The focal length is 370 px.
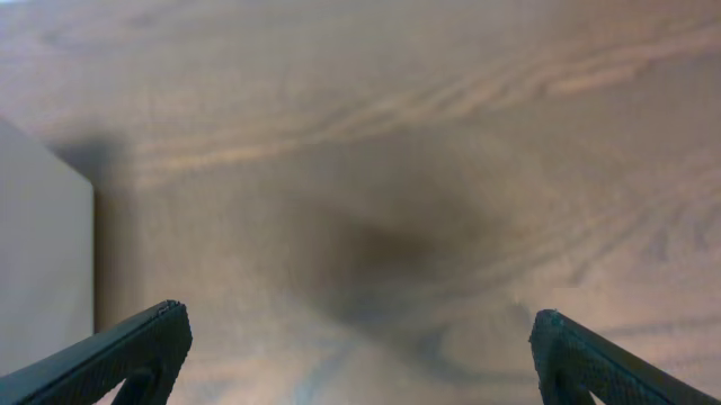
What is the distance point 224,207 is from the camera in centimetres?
31.3

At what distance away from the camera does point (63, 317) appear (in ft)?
0.791

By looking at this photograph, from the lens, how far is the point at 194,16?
17.35 inches

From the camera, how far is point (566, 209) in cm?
30.2

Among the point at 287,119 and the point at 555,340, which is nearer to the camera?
the point at 555,340

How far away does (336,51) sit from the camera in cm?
40.3

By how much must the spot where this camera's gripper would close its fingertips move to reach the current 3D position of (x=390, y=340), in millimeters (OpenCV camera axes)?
(24, 64, 163)

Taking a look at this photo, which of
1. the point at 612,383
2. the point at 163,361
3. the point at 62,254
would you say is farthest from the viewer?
the point at 62,254

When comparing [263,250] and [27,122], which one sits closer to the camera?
[263,250]

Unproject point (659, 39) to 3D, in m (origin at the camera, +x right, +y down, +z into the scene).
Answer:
(0.332, -0.177, 0.398)

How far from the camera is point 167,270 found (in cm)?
28.7

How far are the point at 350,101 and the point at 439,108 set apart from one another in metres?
0.088

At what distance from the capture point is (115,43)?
1.380 feet

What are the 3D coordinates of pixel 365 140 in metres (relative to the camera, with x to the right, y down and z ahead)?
(0.008, -0.057, 0.343)

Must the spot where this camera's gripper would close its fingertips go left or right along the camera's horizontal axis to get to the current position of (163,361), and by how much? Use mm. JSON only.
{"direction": "left", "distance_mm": 47}

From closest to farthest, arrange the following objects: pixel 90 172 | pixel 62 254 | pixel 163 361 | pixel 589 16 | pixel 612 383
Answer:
pixel 612 383 → pixel 163 361 → pixel 62 254 → pixel 90 172 → pixel 589 16

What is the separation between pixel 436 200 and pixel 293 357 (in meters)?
0.166

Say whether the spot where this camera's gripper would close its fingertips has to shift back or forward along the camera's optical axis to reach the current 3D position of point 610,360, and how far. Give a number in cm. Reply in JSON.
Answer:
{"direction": "back", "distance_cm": 2.9}

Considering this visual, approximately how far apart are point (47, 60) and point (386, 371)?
0.489 m

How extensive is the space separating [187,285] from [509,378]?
9.55 inches

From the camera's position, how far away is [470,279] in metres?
0.277

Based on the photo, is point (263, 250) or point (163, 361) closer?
point (163, 361)

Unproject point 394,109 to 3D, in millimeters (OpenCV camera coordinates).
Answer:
(37, -90, 360)

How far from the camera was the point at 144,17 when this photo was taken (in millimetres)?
442

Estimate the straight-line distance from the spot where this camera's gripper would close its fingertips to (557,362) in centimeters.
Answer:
4.7

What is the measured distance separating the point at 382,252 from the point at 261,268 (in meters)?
0.095

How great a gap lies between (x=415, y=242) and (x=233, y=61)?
0.928ft
